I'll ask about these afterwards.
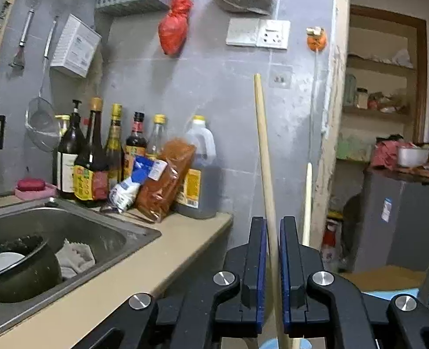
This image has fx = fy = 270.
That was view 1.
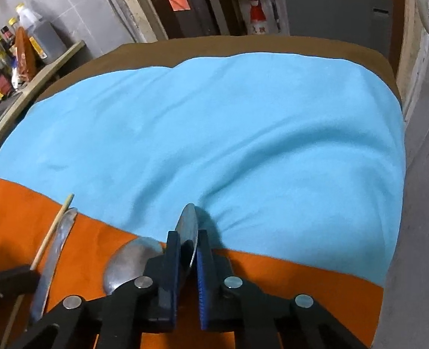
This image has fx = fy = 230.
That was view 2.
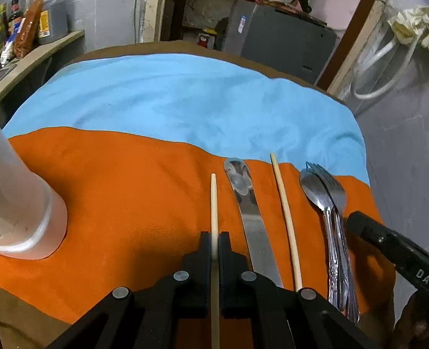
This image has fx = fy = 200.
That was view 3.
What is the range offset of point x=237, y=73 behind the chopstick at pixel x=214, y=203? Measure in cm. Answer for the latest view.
About 9.0 cm

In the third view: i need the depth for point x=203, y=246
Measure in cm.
About 9.9 cm

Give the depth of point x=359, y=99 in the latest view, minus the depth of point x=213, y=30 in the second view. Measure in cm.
-53.3 cm

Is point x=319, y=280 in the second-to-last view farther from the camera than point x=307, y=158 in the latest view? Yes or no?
No

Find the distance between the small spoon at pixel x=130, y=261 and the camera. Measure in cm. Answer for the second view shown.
About 11.6 cm

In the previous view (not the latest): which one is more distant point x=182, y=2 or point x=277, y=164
Point x=182, y=2

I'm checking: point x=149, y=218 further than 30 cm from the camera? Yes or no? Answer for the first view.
Yes

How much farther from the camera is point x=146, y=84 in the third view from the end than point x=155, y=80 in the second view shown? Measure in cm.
60.3 cm

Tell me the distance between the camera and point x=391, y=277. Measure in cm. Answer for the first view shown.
About 35.0 cm

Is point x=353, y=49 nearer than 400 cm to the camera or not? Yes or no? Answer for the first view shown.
Yes

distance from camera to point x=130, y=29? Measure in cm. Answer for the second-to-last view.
About 51.3 cm

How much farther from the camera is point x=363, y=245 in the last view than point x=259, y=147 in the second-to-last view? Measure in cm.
2.2 cm

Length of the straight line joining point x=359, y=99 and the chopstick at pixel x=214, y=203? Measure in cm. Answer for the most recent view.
About 82.1 cm

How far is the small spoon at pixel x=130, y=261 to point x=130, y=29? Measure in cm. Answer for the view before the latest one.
About 62.9 cm

